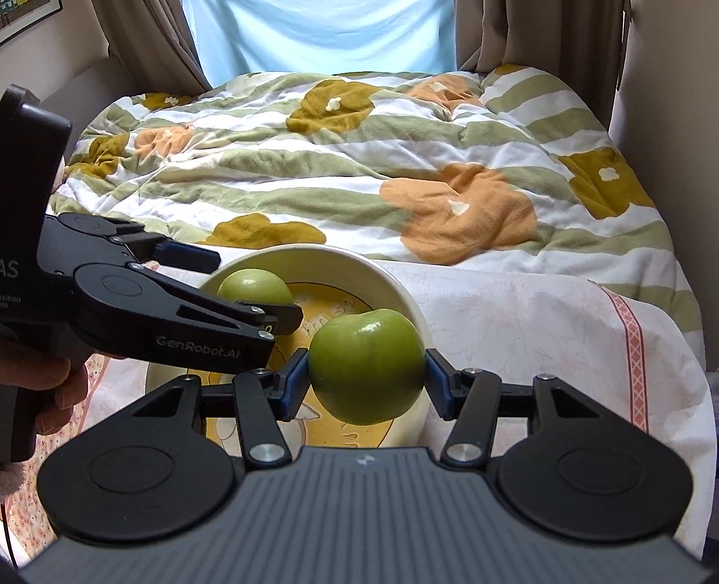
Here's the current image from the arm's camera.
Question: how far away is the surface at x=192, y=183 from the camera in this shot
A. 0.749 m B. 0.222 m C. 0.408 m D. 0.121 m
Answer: A.

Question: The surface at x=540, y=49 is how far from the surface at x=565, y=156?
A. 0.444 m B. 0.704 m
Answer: A.

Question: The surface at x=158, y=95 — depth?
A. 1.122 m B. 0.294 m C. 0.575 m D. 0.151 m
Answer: A.

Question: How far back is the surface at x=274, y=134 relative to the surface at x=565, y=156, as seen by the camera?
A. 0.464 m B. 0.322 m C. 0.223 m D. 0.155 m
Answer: D.

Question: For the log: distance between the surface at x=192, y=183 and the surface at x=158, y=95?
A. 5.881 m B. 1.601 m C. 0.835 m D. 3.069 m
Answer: C.

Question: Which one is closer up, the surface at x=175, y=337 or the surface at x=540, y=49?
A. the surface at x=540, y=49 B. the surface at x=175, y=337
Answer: B.

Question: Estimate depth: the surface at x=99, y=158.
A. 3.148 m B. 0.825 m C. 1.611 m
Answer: B.

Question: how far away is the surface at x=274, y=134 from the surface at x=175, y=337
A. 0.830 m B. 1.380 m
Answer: A.

